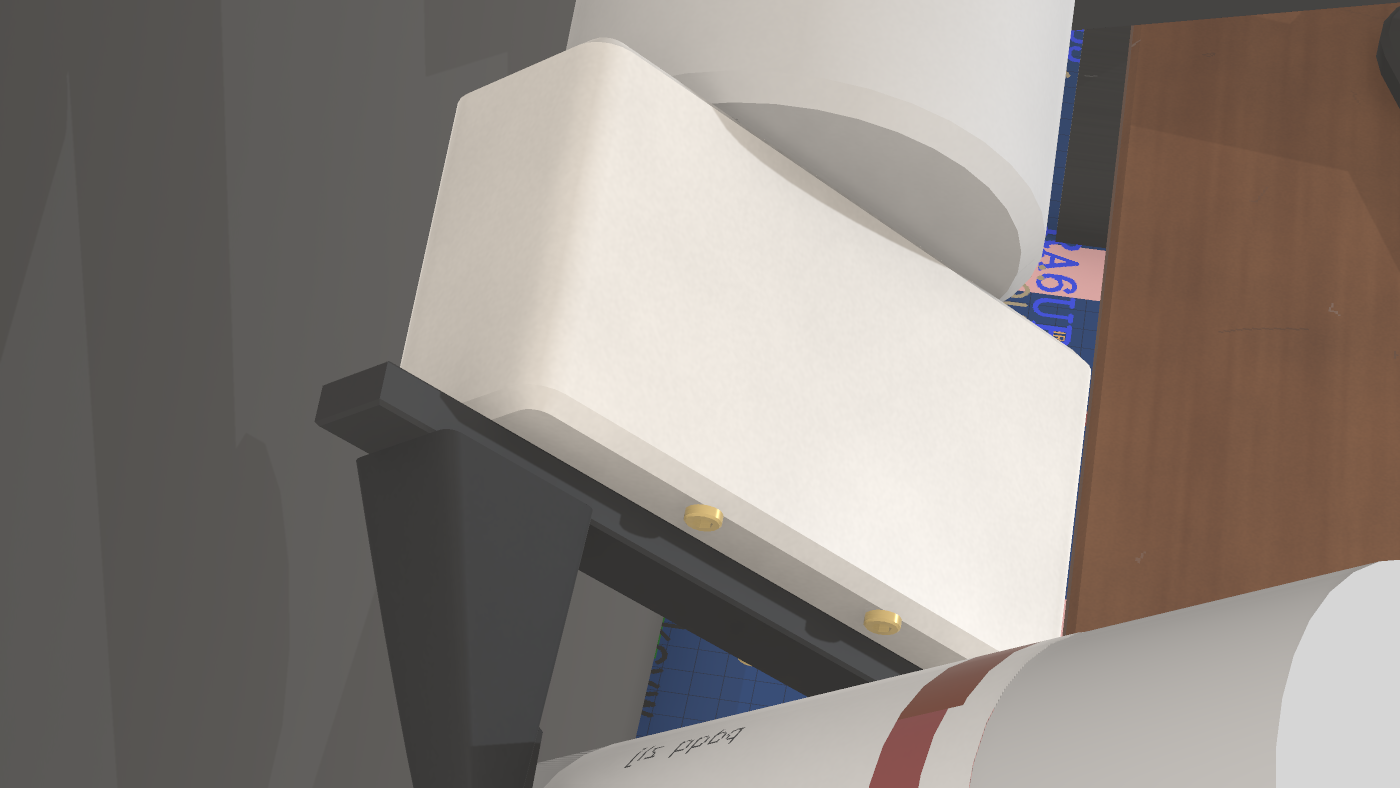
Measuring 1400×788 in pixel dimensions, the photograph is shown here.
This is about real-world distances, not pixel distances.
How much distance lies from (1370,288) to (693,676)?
0.78m

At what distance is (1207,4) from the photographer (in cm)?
82.8

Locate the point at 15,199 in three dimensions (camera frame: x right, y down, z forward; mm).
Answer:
(-102, -29, 525)

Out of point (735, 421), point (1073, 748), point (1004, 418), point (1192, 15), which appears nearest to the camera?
point (1073, 748)

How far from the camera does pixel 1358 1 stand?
2.743 ft

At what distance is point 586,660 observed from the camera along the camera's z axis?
135.7 centimetres

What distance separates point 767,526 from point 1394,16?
54.0 cm

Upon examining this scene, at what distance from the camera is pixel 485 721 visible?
418 millimetres

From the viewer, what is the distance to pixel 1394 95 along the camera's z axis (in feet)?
3.05

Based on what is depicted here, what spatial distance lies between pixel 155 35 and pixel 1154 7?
307 millimetres

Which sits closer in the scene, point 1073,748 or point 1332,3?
point 1073,748

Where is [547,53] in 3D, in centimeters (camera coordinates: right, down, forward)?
(-4.5, -10.1, 104.2)

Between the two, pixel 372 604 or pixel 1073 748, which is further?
pixel 372 604

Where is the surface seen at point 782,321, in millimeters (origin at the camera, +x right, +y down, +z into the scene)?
(11, -9, 458)

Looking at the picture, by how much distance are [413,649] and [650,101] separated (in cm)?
7.8

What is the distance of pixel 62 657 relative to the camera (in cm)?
58.7

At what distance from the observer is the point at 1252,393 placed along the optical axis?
846 millimetres

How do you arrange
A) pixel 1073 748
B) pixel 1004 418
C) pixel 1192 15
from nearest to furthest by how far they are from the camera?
1. pixel 1073 748
2. pixel 1004 418
3. pixel 1192 15

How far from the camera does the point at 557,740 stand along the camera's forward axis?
129.7 centimetres

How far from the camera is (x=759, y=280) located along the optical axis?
457 millimetres

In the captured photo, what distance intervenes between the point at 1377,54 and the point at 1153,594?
216 mm

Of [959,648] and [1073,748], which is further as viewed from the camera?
[959,648]

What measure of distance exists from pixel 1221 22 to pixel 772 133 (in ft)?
1.68
